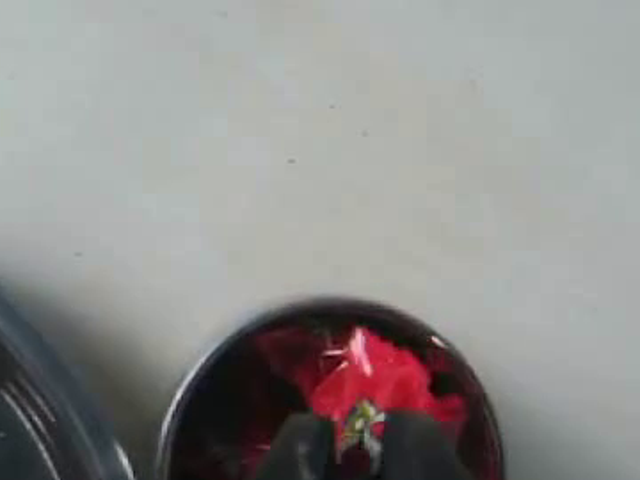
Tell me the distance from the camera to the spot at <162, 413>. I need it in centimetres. roughly 23.8 cm
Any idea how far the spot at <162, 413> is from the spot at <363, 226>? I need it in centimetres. roughly 7.5 cm
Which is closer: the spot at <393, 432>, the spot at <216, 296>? the spot at <393, 432>
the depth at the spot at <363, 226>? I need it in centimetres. roughly 25.0 cm
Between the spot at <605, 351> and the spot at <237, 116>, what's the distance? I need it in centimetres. roughly 12.6 cm
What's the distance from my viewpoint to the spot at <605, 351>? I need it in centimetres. roughly 25.2 cm
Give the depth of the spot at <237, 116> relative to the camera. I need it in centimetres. roughly 25.1 cm
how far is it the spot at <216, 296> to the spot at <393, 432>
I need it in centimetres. roughly 14.1 cm
